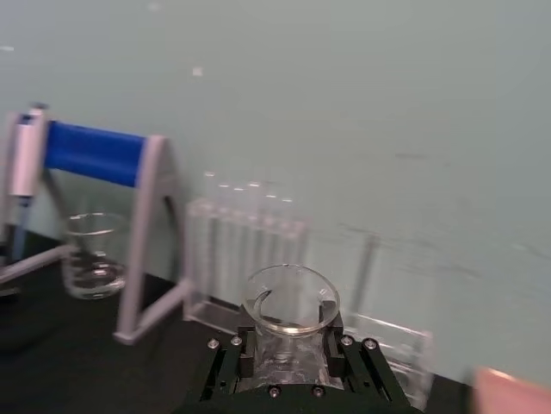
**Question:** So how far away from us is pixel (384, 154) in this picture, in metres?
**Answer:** 0.411 m

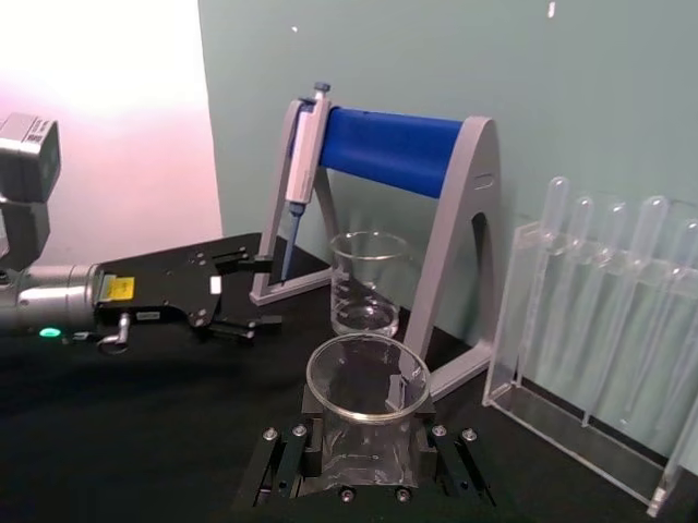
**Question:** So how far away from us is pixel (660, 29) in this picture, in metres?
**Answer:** 0.309 m

